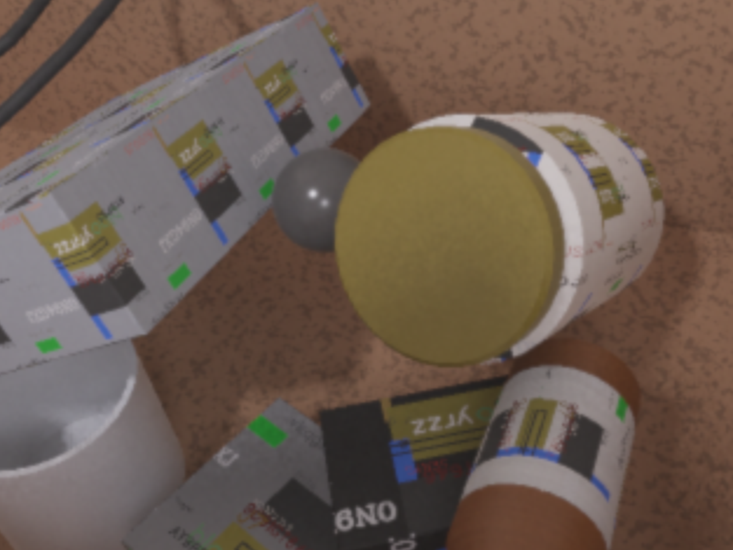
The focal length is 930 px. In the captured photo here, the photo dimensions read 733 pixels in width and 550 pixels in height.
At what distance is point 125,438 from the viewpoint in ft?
1.278

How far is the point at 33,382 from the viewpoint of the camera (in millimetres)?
447

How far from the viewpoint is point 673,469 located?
415 mm

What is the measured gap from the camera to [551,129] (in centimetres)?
32.1

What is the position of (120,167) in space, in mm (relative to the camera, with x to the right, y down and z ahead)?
(-83, -37, 321)

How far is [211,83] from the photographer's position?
37.0cm

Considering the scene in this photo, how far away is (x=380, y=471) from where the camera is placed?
1.148 ft

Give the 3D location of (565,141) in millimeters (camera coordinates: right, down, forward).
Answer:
(69, -46, 317)

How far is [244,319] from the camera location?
51.4 cm

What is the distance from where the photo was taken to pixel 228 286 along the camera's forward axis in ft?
1.748

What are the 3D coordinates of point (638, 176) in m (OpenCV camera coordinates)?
(0.106, -0.039, 0.359)

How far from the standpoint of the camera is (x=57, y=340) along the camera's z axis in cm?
33.3
